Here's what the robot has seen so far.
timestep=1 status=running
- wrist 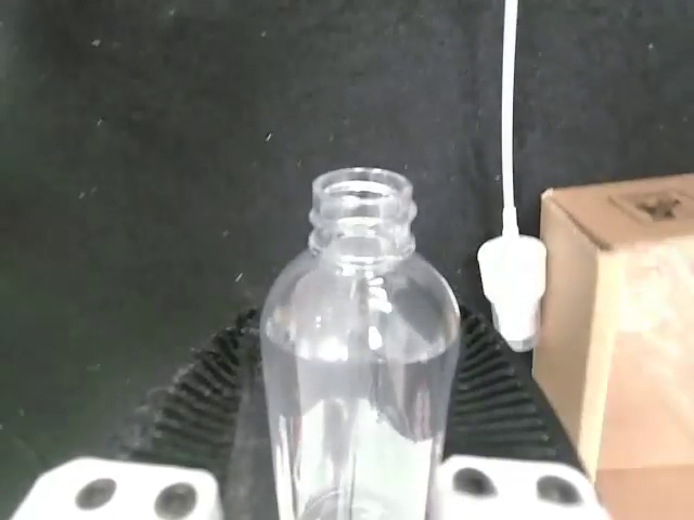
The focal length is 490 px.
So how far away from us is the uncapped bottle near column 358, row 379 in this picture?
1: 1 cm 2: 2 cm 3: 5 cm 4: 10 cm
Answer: 4: 10 cm
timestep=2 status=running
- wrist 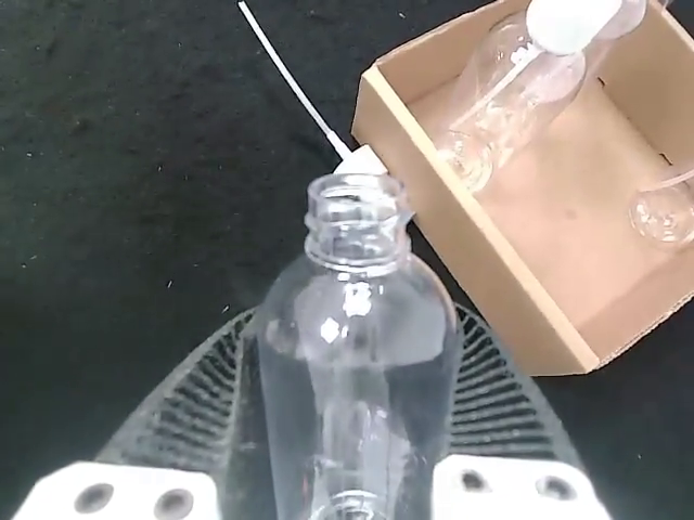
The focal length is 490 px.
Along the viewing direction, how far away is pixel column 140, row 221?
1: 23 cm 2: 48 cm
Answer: 1: 23 cm
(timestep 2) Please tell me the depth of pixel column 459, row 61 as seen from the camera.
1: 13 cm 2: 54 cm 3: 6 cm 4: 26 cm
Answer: 4: 26 cm
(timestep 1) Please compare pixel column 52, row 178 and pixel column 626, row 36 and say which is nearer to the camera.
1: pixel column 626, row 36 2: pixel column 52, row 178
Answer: 1: pixel column 626, row 36
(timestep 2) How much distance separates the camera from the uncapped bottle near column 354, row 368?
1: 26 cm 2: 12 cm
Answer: 2: 12 cm
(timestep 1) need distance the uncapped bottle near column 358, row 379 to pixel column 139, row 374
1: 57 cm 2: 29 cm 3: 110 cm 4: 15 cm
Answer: 4: 15 cm
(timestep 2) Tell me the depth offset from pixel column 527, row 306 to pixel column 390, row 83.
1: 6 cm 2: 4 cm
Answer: 2: 4 cm
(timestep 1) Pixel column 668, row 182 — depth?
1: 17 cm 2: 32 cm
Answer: 1: 17 cm
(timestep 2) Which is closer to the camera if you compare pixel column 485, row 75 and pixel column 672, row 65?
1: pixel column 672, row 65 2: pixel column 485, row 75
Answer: 2: pixel column 485, row 75
